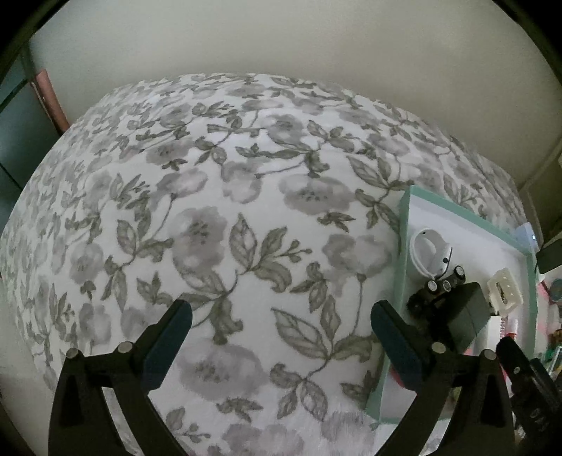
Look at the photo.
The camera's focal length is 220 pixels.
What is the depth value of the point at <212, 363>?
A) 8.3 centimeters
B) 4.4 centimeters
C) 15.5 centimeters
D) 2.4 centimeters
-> C) 15.5 centimeters
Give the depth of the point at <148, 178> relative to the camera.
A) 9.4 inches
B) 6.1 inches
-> A) 9.4 inches
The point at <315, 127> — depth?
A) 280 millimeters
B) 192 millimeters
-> A) 280 millimeters
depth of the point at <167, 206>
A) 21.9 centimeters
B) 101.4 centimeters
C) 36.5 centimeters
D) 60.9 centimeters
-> A) 21.9 centimeters
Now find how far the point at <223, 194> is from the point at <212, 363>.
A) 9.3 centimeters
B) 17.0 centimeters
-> B) 17.0 centimeters
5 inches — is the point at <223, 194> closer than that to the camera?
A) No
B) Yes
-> A) No
